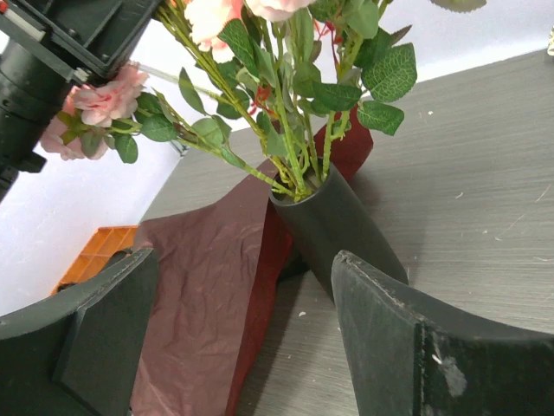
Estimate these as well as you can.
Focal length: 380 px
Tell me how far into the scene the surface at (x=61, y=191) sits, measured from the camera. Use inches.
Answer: 35.7 inches, roughly.
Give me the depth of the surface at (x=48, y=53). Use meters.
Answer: 0.273 meters, roughly.
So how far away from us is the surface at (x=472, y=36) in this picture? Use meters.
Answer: The depth is 0.682 meters.
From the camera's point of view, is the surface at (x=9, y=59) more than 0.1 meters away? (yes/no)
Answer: yes
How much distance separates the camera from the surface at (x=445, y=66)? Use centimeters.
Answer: Its depth is about 72.9 centimeters.
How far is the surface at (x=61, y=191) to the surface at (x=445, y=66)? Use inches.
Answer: Around 35.8 inches.
